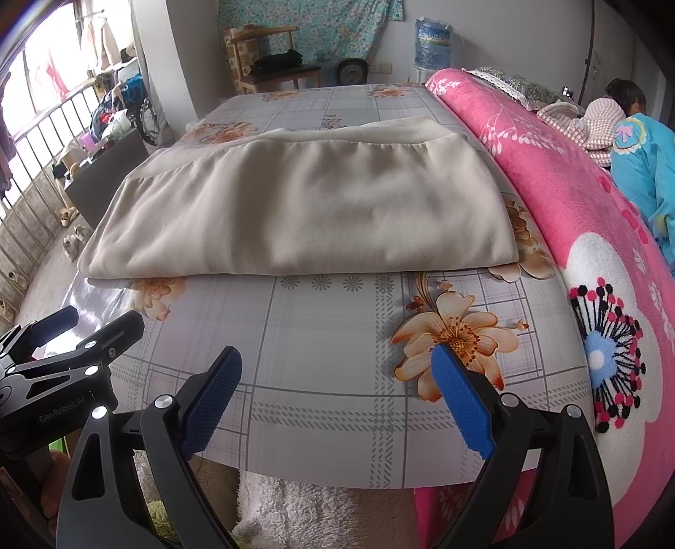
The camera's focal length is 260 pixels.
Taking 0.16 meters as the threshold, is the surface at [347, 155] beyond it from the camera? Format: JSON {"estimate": true}
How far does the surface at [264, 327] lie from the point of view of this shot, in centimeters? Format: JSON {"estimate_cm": 18.4}
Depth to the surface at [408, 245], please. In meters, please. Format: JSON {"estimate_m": 0.186}
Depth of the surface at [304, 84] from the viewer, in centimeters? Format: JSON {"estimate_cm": 136.3}
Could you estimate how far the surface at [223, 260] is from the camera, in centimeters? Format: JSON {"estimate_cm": 18.9}
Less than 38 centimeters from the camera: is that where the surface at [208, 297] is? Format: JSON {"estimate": true}
